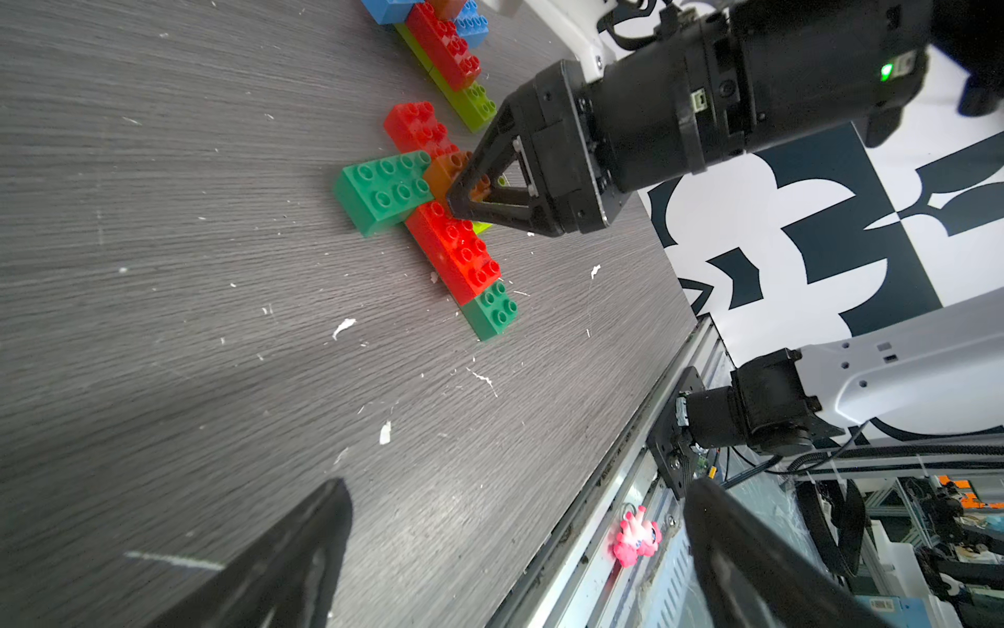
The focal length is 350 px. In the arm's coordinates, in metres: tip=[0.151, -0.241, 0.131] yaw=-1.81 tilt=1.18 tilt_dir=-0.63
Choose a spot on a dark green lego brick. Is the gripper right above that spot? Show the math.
Dark green lego brick: pixel (381, 188)
Where the gripper would land: (344, 514)
Offset right in the image ≈ -0.031 m (as if seen from straight overhead; perspective puts the point's pixel right of the landing spot)
Offset up in the image ≈ 0.159 m
Image right, in the arm's axes = (cos(yaw), sin(yaw)) = (cos(-1.81), sin(-1.81)) = (-0.237, -0.972)
Image up, in the arm's axes = (-sin(yaw), cos(yaw)) = (0.972, -0.237)
Move = offset right × image right + offset up × image up = -0.031 × (-0.237, -0.972) + 0.159 × (0.972, -0.237) = (0.162, -0.008) m
Target = tip + move = (0.151, -0.241) + (0.162, -0.008) = (0.313, -0.249) m
Length of the move = √(0.162² + (-0.008)²) = 0.162 m
Lined up (within 0.02 m)? 0.162 ≥ 0.02, so no
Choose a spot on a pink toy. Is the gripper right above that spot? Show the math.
Pink toy: pixel (639, 537)
Where the gripper would land: (344, 514)
Offset right in the image ≈ 0.244 m
Offset up in the image ≈ -0.009 m
Image right, in the arm's axes = (cos(yaw), sin(yaw)) = (cos(-1.81), sin(-1.81)) = (-0.237, -0.972)
Image up, in the arm's axes = (-sin(yaw), cos(yaw)) = (0.972, -0.237)
Move = offset right × image right + offset up × image up = 0.244 × (-0.237, -0.972) + (-0.009) × (0.972, -0.237) = (-0.067, -0.235) m
Target = tip + move = (0.151, -0.241) + (-0.067, -0.235) = (0.084, -0.476) m
Length of the move = √((-0.067)² + (-0.235)²) = 0.244 m
Lined up (within 0.02 m)? 0.244 ≥ 0.02, so no
